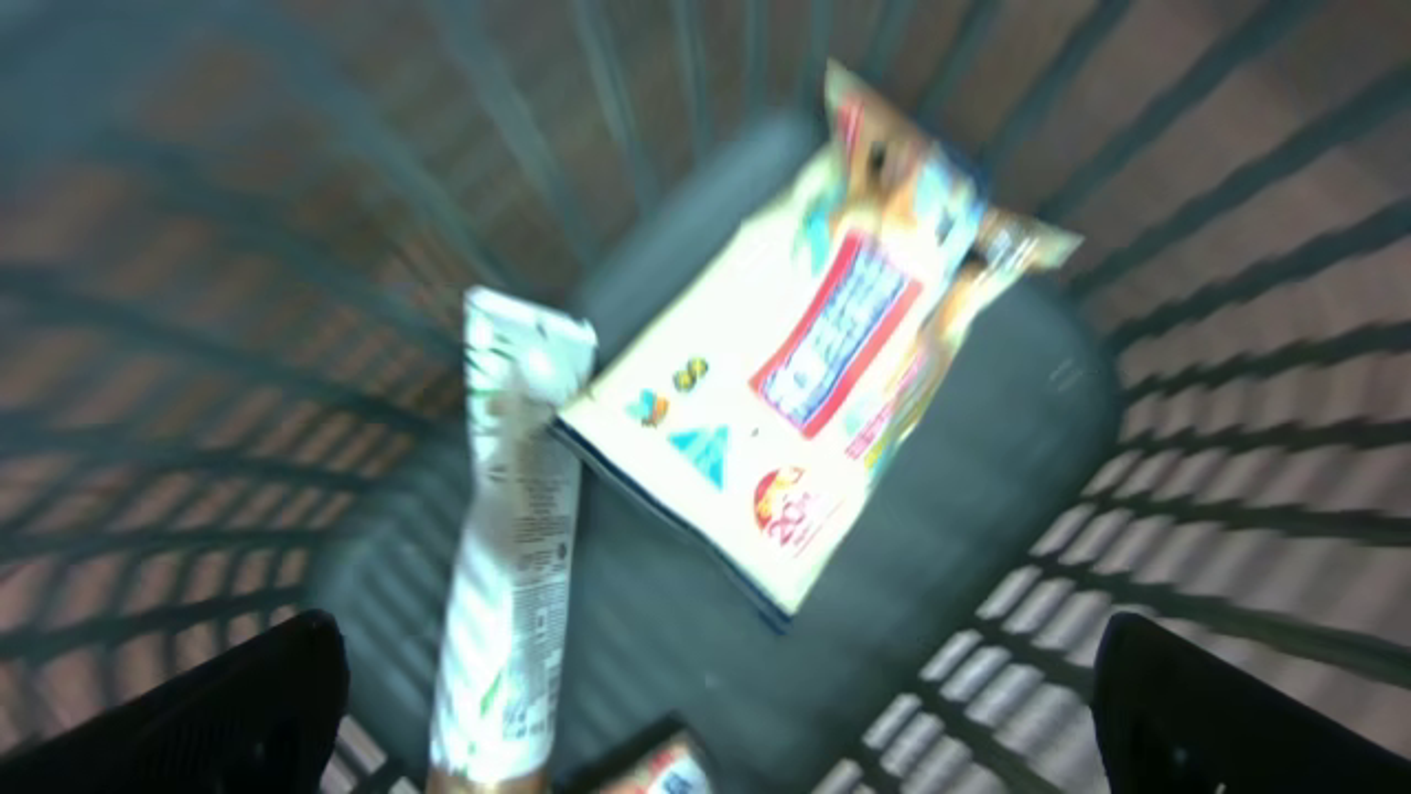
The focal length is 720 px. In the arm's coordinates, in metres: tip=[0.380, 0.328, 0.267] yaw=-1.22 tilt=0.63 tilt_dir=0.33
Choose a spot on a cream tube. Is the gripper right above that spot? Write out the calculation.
Cream tube: at (532, 345)
Where the gripper would land: (696, 562)
Error right in the image ≈ -0.069 m
Error up in the image ≈ 0.088 m
Image right, in the arm's axes = (cos(yaw), sin(yaw)) = (cos(-1.22), sin(-1.22)) = (0.344, -0.939)
Image up, in the arm's axes = (-sin(yaw), cos(yaw)) = (0.939, 0.344)
Move = error right × image right + error up × image up = -0.069 × (0.344, -0.939) + 0.088 × (0.939, 0.344) = (0.059, 0.095) m
Goal = tip + move = (0.380, 0.328) + (0.059, 0.095) = (0.439, 0.423) m
Distance to move = √(0.059² + 0.095²) = 0.112 m
Lined up (within 0.02 m)? 0.112 ≥ 0.02, so no
